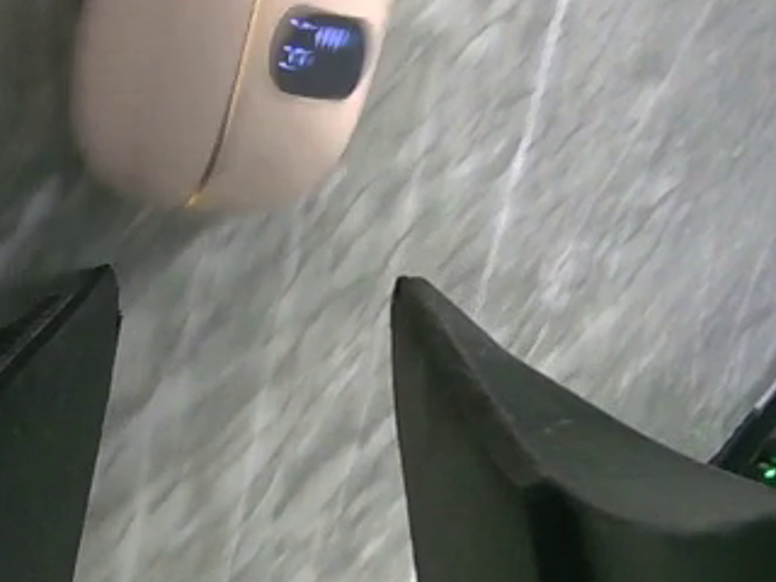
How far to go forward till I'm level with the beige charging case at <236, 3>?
11 millimetres
